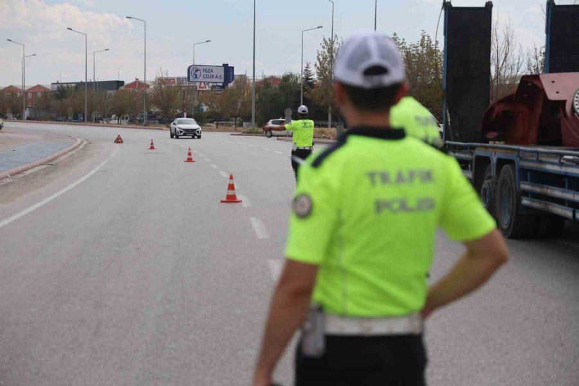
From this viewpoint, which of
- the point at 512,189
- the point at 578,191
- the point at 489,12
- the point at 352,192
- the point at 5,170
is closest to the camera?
the point at 352,192

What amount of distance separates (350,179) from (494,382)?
122 inches

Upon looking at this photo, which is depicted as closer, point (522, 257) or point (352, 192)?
point (352, 192)

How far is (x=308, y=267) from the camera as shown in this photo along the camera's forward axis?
213 centimetres

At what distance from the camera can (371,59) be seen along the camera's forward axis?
2.23 metres

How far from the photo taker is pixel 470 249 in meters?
2.41

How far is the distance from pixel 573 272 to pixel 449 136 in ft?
16.4

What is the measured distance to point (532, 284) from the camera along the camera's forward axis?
309 inches

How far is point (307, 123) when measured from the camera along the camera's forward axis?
14672 mm

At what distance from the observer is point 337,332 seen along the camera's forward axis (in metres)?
2.22

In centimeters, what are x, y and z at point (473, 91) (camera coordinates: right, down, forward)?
(280, -155, 1286)

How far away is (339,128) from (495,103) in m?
39.6

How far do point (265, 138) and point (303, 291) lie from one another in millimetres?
57380

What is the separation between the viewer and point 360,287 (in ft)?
7.27

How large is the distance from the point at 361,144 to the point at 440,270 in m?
6.41

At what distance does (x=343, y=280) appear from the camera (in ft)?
7.30

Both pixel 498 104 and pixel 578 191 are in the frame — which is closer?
pixel 578 191

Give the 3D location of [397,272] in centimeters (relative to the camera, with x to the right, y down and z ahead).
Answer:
(29, 21, 226)

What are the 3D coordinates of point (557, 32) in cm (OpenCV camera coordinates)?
(372, -223, 1169)

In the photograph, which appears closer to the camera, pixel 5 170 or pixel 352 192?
pixel 352 192

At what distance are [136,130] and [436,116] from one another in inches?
1628

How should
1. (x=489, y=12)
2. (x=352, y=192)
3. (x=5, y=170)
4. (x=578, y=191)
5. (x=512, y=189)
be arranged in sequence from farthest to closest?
(x=5, y=170) > (x=489, y=12) > (x=512, y=189) > (x=578, y=191) > (x=352, y=192)

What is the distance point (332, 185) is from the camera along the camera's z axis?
213cm
